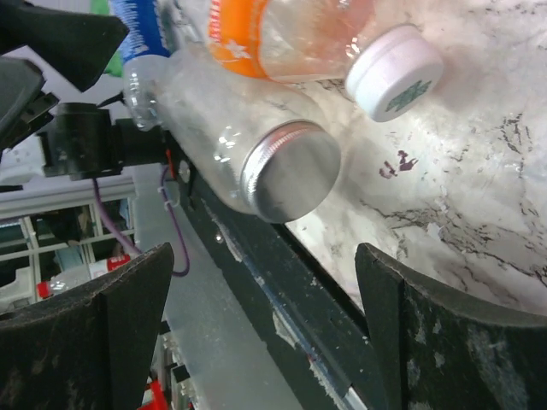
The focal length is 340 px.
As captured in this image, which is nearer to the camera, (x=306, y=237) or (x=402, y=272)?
(x=402, y=272)

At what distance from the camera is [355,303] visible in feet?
0.662

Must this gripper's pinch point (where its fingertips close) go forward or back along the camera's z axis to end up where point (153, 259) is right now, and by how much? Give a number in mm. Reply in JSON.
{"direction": "back", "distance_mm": 23}

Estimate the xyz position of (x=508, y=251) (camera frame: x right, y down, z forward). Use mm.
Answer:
(87, 16, 124)

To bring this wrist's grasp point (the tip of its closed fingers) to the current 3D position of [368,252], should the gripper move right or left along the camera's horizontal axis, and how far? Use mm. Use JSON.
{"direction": "right", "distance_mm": 41}

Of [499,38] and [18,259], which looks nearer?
[499,38]

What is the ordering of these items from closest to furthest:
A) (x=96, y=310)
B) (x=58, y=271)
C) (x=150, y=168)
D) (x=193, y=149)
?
(x=96, y=310) < (x=193, y=149) < (x=150, y=168) < (x=58, y=271)

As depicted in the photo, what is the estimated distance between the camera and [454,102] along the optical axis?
130 millimetres

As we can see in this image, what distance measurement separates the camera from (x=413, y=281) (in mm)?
96

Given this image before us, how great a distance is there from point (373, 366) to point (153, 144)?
364 millimetres

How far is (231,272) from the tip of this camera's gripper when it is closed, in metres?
0.225

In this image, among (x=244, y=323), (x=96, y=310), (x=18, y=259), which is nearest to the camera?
(x=96, y=310)

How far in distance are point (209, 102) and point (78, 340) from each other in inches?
5.26

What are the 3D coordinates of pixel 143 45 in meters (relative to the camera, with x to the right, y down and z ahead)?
(-0.140, -0.171, 0.350)

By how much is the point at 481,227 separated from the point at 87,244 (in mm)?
2784

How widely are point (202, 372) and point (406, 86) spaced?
57.8 cm

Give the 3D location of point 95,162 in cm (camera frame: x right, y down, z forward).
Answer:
(-21.0, -5.2, 38.6)

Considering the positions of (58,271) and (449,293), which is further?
(58,271)

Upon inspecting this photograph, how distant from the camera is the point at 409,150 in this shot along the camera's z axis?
0.496 feet

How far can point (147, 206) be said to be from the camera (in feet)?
2.303

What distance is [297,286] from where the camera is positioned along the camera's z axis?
0.258 m

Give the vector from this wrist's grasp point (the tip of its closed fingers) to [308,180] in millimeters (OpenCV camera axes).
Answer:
(22, -33, 21)

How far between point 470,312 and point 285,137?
0.333 feet

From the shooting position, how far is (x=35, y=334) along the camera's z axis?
0.065m

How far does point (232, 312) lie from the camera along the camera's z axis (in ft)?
1.270

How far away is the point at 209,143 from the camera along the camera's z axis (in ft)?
0.582

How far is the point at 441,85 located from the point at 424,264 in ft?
0.259
